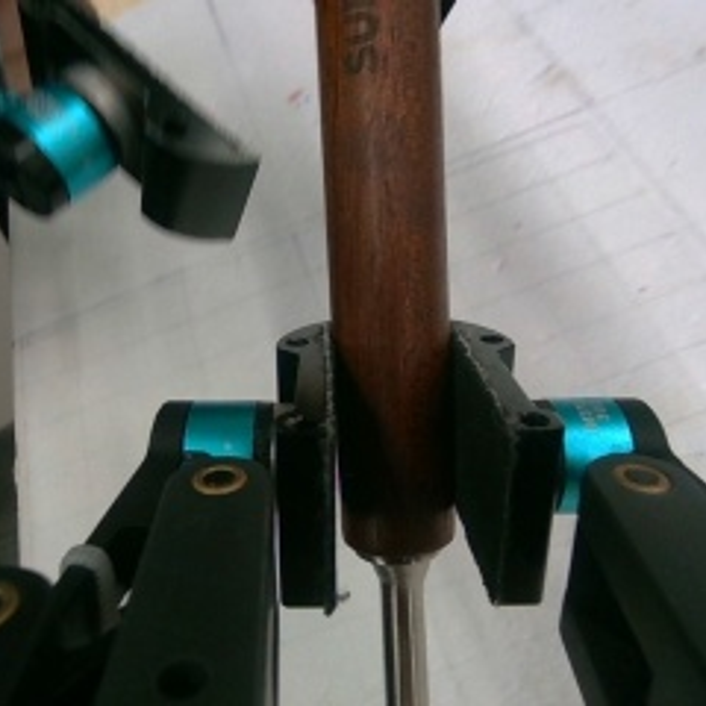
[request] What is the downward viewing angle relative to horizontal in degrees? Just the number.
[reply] 60
